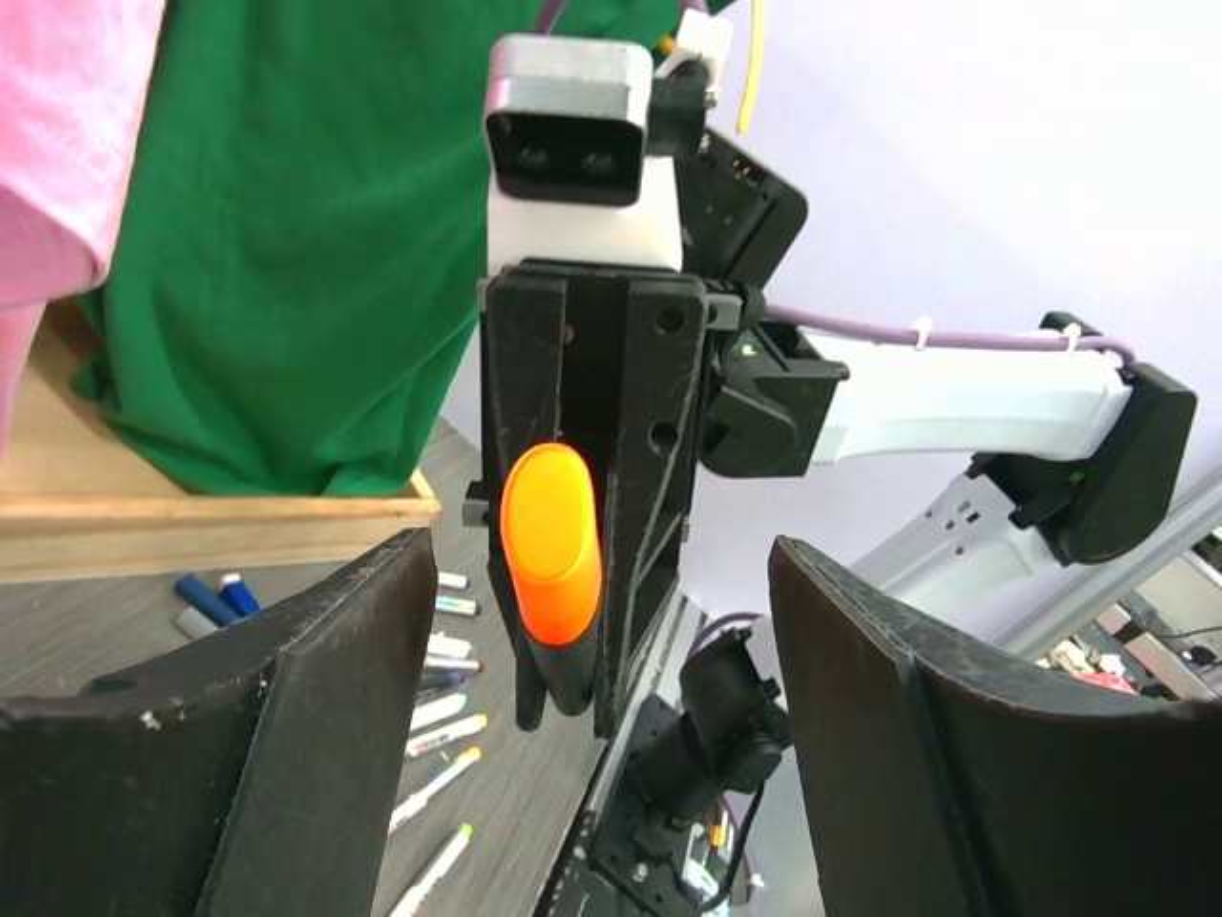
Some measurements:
Prompt: Out of the orange cap at (548, 516) and the pen at (434, 874), which is closer in?
Response: The orange cap sits closer.

Prompt: Do you know how wide the orange cap at (548, 516) is?
Response: It measures about 0.6 inches.

Prompt: The orange cap at (548, 516) from the pen at (434, 874), distance?
Response: They're about 14.3 inches apart.

